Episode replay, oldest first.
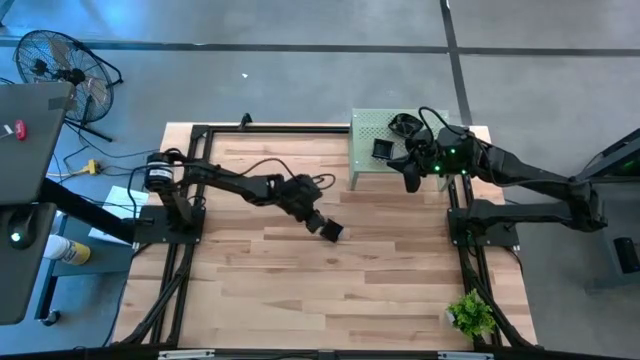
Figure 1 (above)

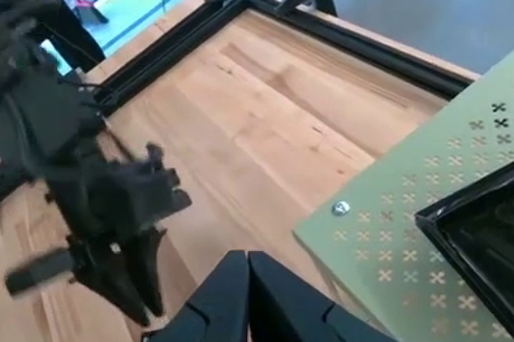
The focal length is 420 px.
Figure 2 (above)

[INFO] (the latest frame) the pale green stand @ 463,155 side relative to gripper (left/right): Right
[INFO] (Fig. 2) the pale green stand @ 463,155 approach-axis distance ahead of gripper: 12.1 cm
